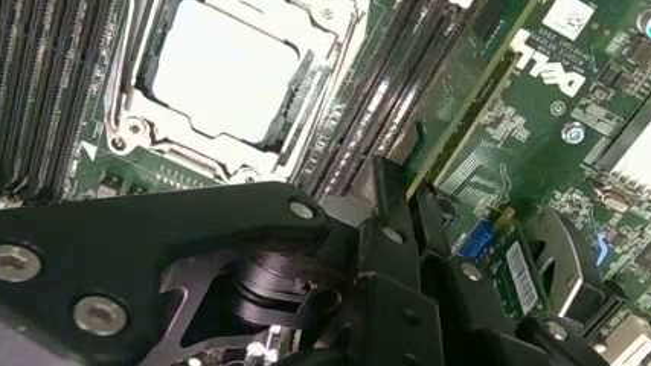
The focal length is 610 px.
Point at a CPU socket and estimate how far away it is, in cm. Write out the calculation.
Pixel: (237, 49)
Edges: (129, 5), (339, 86)
Size in the image = sqrt((339 - 129)**2 + (86 - 5)**2) = 225 px
Physical size ~ 7.6 cm
Distance = focal length * physical size / size in the image = 610 * 7.6 / 225 = 20.6 cm
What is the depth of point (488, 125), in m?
0.22
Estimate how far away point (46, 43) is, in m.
0.21
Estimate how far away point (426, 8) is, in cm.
19.9
